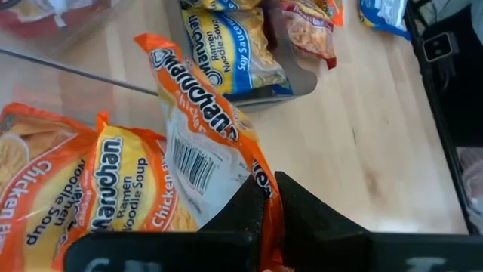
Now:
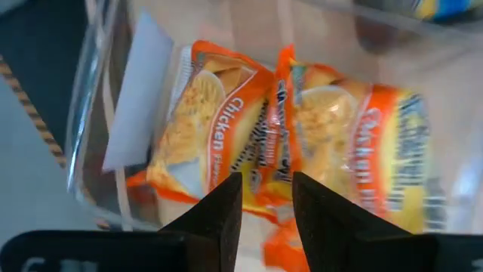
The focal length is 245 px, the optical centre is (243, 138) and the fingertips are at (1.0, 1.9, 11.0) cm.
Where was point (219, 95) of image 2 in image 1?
[22, 159]
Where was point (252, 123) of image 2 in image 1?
[60, 186]
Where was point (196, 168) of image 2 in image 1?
out of view
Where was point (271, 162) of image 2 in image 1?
[82, 224]
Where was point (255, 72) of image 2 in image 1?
[75, 135]
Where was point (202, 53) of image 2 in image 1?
[13, 115]
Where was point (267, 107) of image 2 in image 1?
[83, 169]
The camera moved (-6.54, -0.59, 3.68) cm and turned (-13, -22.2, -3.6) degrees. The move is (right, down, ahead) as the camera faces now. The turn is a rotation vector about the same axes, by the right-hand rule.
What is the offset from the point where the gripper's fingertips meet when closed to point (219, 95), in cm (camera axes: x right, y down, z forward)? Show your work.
Same point in image 1: (22, 159)
Lens distortion: small
With the camera's turn undone = (22, 159) rotated by (13, 22.2, 3.6) degrees = (154, 95)
Parallax in x = 154 − 219 = -65 px
Pixels from centre = 154 − 243 = -89 px
Depth = (focal length × move right − pixels from centre × move ahead) ÷ parallax = (245 × (-6.54) − (-89) × 3.68) ÷ (-65) = (-1602.3 − (-327.52)) ÷ (-65) = -1274.78 ÷ (-65) = 19.6 cm
Right of the camera = (x − centre x) × depth ÷ focal length = (219 − 243) × 19.6 ÷ 245 = -1.9 cm
Down from the camera = (y − centre y) × depth ÷ focal length = (95 − 138) × 19.6 ÷ 245 = -3.4 cm
Offset = (right, down, depth) − fingertips = (-1.9, -3.4, 19.6) − (1.0, 1.9, 11.0) = (-2.9, -5.3, 8.6) cm
Is that point where the fingertips would close? no
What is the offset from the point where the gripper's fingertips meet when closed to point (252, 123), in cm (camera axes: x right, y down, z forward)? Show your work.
Same point in image 1: (60, 186)
Lens distortion: small
With the camera's turn undone = (60, 186) rotated by (13, 22.2, 3.6) degrees = (180, 119)
Parallax in x = 180 − 252 = -72 px
Pixels from centre = 180 − 243 = -63 px
Depth = (focal length × move right − pixels from centre × move ahead) ÷ parallax = (245 × (-6.54) − (-63) × 3.68) ÷ (-72) = (-1602.3 − (-231.84)) ÷ (-72) = -1370.46 ÷ (-72) = 19.0 cm
Right of the camera = (x − centre x) × depth ÷ focal length = (252 − 243) × 19.0 ÷ 245 = 0.7 cm
Down from the camera = (y − centre y) × depth ÷ focal length = (123 − 138) × 19.0 ÷ 245 = -1.2 cm
Offset = (right, down, depth) − fingertips = (0.7, -1.2, 19.0) − (1.0, 1.9, 11.0) = (-0.3, -3.1, 8.0) cm
Is that point where the fingertips would close? no
